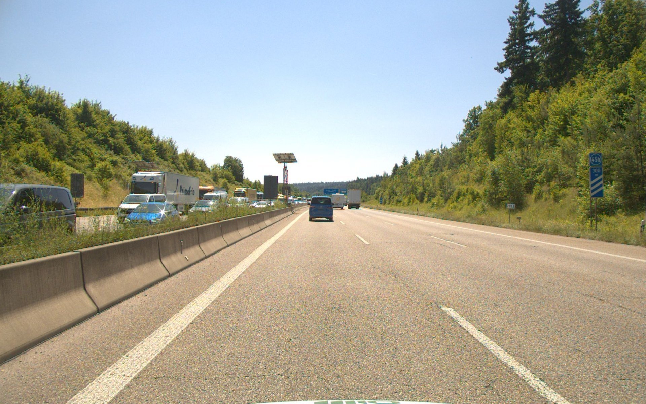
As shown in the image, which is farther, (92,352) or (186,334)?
(186,334)

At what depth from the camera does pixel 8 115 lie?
6045cm

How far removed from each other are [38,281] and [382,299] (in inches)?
187

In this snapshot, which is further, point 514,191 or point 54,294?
point 514,191

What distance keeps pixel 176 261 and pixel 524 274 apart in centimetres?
740

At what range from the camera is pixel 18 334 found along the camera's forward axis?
17.5 feet

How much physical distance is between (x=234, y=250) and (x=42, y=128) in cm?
6345

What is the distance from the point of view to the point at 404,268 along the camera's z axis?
40.2 ft

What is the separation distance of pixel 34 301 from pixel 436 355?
4299 millimetres

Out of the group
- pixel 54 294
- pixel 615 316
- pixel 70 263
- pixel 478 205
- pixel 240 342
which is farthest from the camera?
pixel 478 205

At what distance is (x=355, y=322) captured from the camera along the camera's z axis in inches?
267

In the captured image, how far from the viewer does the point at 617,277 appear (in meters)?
11.3

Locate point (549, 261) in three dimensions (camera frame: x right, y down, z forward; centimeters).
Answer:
(581, 156, 1428)

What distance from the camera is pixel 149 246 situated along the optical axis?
10033 mm

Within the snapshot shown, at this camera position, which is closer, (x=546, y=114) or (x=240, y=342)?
(x=240, y=342)

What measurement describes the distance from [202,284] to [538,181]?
44620 millimetres

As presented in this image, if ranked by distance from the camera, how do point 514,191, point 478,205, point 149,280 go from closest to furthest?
point 149,280
point 514,191
point 478,205

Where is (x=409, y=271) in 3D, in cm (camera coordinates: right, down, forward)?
(178, 151, 1188)

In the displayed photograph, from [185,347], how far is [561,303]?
18.7 feet

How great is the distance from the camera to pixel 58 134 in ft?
226

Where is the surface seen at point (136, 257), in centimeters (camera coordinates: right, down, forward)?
(-327, 96, 926)

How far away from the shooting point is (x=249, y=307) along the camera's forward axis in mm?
7618

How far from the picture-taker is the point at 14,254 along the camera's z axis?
20.8ft
